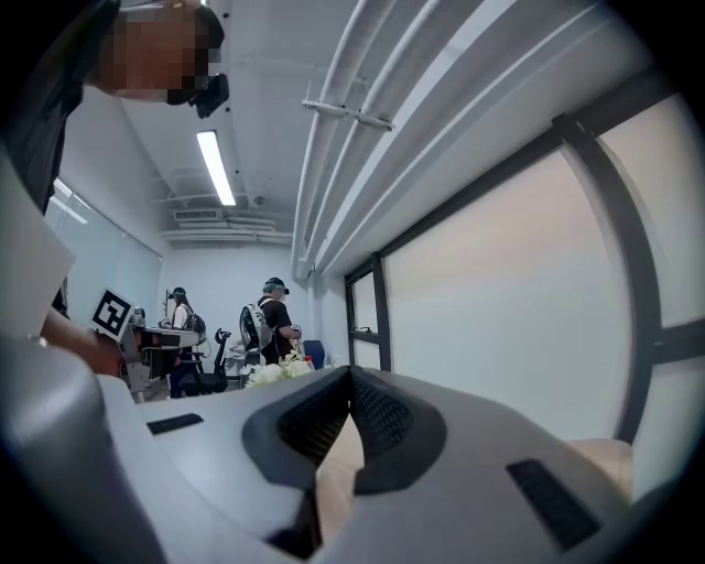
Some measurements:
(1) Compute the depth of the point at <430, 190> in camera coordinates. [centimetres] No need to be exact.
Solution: approximately 78 centimetres
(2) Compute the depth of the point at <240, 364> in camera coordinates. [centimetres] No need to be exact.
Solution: approximately 224 centimetres
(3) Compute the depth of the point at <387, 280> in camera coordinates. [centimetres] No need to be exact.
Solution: approximately 157 centimetres
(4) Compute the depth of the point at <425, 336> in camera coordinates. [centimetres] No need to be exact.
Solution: approximately 110 centimetres
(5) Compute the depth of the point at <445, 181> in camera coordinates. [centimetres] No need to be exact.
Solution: approximately 71 centimetres
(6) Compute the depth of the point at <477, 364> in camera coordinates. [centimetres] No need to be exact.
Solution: approximately 72 centimetres
